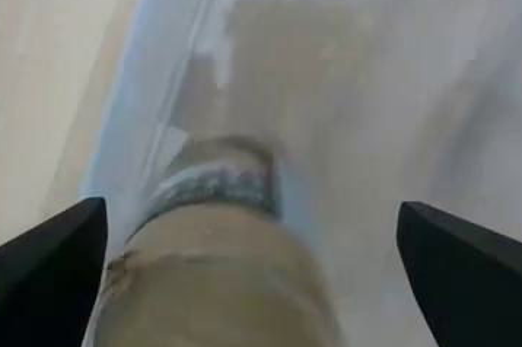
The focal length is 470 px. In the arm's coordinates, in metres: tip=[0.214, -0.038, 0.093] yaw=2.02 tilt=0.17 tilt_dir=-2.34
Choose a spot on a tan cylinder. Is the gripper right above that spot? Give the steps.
Tan cylinder: pixel (220, 296)
Spot straight below the gripper: (242, 222)
Error right in the image ≈ -0.005 m
Error up in the image ≈ -0.014 m
Image right, in the arm's axes = (cos(yaw), sin(yaw)) = (cos(2.02), sin(2.02)) = (-0.434, 0.901)
Image up, in the arm's axes = (-sin(yaw), cos(yaw)) = (-0.901, -0.434)
Move = error right × image right + error up × image up = -0.005 × (-0.434, 0.901) + (-0.014) × (-0.901, -0.434) = (0.015, 0.002) m
Goal = tip + move = (0.214, -0.038) + (0.015, 0.002) = (0.229, -0.036) m
Distance to move = √(0.015² + 0.002²) = 0.015 m
Lined up (within 0.02 m)? 0.015 < 0.02, so yes
